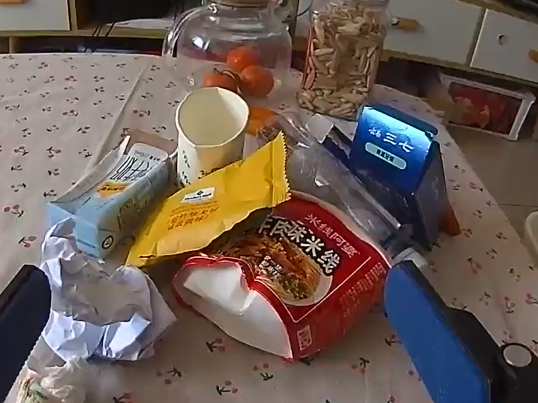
What's the grasp width for the paper cup at (213, 116)? I need it in mm.
Answer:
45 mm
Do you think the paper cup at (213, 116) or the yellow wrapper at (213, 205) is closer to the camera?
Answer:
the yellow wrapper
Please tell me the depth of the red snack bag at (285, 285) as seen from the camera. I need it in mm.
Answer:
217 mm
